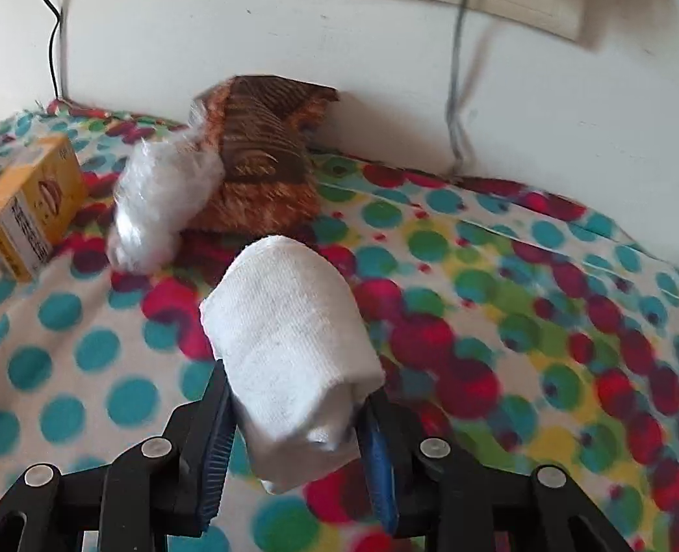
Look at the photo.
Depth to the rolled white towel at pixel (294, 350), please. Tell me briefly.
The z-distance from the camera to the rolled white towel at pixel (294, 350) is 0.095 m.

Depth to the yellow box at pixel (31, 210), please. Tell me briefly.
The z-distance from the camera to the yellow box at pixel (31, 210) is 0.176 m.

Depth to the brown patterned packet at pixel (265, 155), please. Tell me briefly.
The z-distance from the camera to the brown patterned packet at pixel (265, 155) is 0.192 m.

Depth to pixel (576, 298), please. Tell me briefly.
The z-distance from the camera to pixel (576, 298) is 0.196 m.

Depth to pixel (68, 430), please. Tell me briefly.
The z-distance from the camera to pixel (68, 430) is 0.132 m.

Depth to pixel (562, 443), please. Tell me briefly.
The z-distance from the camera to pixel (562, 443) is 0.142 m.

